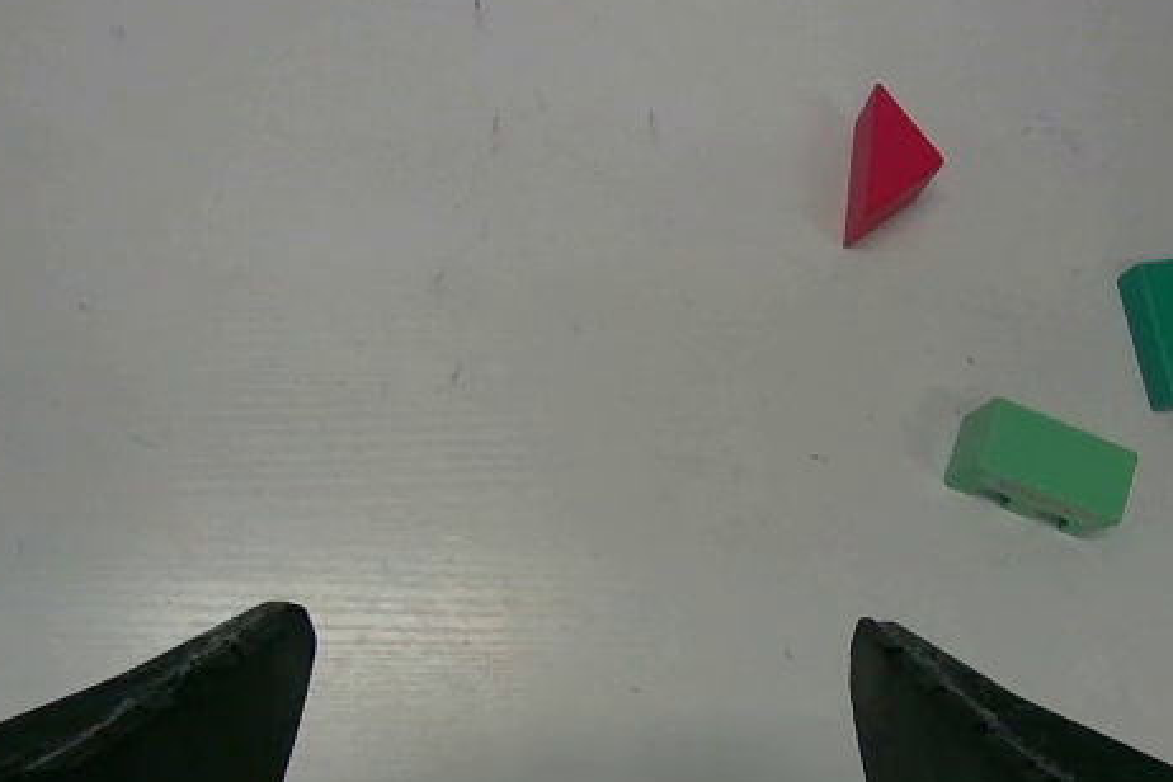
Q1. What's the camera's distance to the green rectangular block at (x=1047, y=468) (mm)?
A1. 364 mm

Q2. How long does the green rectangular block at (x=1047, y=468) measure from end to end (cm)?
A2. 6.4 cm

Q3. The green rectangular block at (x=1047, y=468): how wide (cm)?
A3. 3.6 cm

